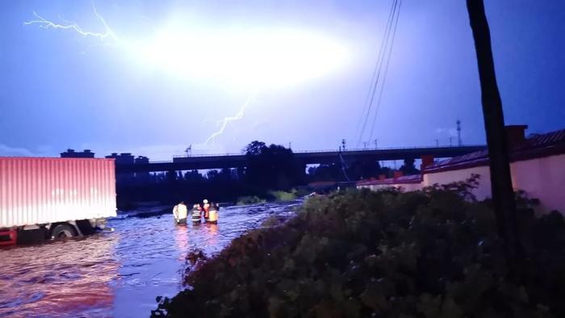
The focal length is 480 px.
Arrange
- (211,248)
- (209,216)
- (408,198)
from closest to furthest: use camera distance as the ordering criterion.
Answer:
(408,198) → (211,248) → (209,216)

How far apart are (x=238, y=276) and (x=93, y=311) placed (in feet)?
9.69

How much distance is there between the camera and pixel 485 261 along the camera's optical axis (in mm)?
4520

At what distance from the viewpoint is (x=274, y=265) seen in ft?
21.5

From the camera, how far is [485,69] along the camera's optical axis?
15.7ft

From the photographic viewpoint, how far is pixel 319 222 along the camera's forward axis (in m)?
9.37

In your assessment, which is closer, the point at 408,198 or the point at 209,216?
the point at 408,198

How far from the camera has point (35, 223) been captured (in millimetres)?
19047

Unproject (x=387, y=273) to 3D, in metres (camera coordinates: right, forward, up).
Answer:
(1.03, 4.74, -1.12)

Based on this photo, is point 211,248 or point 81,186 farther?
point 81,186

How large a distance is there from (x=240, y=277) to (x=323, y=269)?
120 centimetres

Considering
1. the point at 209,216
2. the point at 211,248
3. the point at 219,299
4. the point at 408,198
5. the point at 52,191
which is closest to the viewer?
the point at 219,299

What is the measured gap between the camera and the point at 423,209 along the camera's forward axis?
23.9 ft

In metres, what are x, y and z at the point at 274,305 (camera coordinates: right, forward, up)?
(-0.07, 4.52, -1.37)

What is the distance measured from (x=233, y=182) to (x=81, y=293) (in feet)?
232

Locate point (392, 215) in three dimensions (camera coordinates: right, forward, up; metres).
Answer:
(1.77, 7.73, -0.91)

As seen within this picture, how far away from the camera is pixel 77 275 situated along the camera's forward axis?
1127 cm

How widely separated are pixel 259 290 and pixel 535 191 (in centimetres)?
448

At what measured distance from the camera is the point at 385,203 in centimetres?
918

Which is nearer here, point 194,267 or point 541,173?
point 541,173

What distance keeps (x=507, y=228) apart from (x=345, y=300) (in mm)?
1697

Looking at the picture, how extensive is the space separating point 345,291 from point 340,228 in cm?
357

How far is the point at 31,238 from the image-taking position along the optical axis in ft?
62.0
